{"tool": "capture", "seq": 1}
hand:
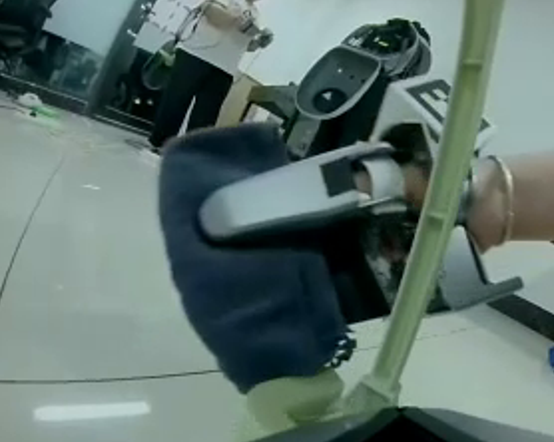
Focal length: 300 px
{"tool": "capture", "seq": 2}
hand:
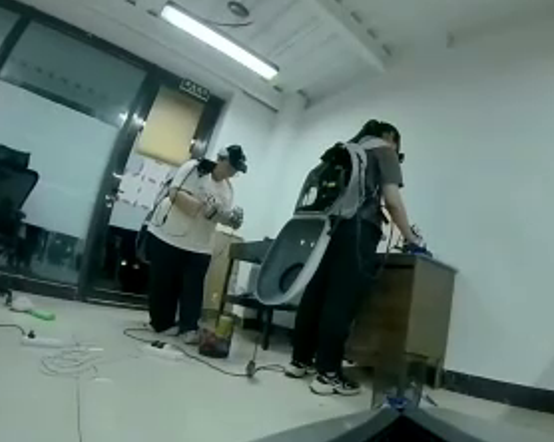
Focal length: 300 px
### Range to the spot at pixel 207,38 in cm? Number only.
269.7

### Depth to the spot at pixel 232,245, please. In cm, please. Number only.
307.8

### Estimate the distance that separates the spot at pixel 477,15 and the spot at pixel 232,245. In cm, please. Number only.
305.1

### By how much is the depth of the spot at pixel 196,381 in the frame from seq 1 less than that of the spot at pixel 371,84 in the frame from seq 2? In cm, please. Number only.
262.9

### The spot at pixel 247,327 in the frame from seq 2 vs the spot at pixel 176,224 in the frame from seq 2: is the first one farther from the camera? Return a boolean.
True

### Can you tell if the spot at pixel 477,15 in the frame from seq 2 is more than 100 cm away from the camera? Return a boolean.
True

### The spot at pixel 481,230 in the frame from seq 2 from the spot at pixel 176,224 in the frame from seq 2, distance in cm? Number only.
197.6

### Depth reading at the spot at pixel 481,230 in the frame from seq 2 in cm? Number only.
149.4

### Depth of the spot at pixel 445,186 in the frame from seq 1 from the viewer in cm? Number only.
10.9

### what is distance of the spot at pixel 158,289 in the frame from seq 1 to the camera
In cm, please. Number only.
41.1

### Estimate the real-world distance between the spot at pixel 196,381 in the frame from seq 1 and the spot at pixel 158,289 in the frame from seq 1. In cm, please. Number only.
17.8

